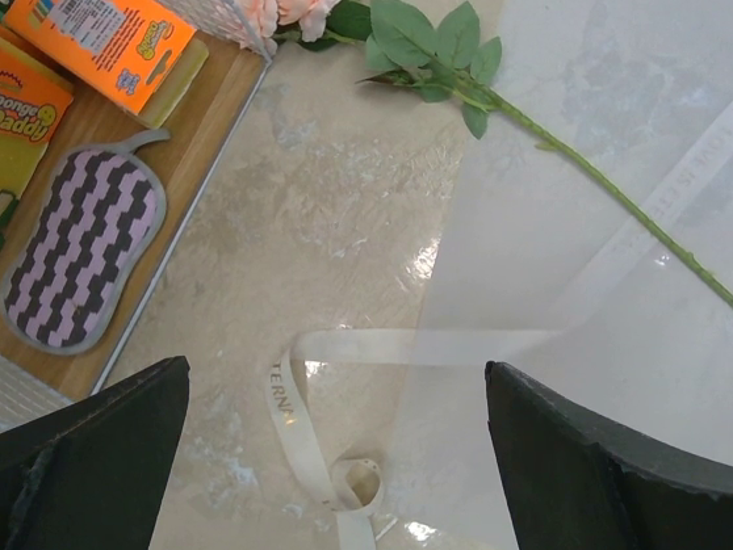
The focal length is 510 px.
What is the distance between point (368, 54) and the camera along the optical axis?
13.89 inches

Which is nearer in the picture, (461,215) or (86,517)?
(86,517)

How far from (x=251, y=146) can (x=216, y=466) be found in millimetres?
239

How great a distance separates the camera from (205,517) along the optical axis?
1.191 ft

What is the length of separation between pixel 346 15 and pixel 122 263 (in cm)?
23.6

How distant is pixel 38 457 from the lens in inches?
3.08

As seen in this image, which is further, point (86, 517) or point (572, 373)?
point (572, 373)

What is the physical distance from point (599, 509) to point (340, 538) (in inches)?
12.34

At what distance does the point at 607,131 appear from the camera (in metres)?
0.360

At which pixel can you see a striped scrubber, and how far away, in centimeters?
(79,251), 36.0 centimeters

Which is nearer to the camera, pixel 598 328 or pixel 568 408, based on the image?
pixel 568 408

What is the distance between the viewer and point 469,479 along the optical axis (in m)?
0.345

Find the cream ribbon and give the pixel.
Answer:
(298,439)

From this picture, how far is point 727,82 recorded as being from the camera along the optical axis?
0.354 meters

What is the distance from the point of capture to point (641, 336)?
34.3cm

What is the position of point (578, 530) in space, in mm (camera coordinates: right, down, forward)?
(36, 44, 86)

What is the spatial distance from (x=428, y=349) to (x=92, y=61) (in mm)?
301

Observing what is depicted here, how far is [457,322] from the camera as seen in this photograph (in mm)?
358

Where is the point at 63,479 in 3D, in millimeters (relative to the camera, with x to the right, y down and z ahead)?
(-51, 34, 84)
